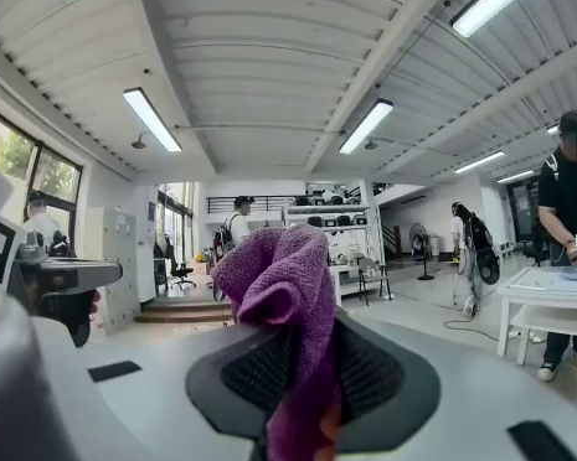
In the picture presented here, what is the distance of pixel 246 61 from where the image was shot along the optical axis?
1461mm

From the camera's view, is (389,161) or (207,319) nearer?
(207,319)

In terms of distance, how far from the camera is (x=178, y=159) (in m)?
3.36

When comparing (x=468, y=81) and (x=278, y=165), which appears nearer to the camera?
(x=468, y=81)

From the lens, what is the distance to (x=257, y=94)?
1.96 metres

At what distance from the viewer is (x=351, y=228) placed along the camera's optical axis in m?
3.59

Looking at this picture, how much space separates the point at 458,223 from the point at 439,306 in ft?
4.26

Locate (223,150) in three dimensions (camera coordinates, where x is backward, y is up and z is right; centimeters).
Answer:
(-323.1, 142.6, -119.9)

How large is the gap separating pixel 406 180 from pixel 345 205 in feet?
7.04

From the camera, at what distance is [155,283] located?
4.13 metres

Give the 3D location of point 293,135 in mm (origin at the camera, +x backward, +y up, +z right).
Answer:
(-2880, 1553, 47)

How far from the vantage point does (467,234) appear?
1702mm

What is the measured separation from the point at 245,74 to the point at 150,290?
4.20 meters

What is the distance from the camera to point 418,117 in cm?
213.6

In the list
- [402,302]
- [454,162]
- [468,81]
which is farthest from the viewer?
[454,162]

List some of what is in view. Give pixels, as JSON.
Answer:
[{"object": "cloth", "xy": [286, 317]}]

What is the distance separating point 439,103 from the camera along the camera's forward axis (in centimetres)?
174.7

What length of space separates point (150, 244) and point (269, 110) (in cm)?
432.1
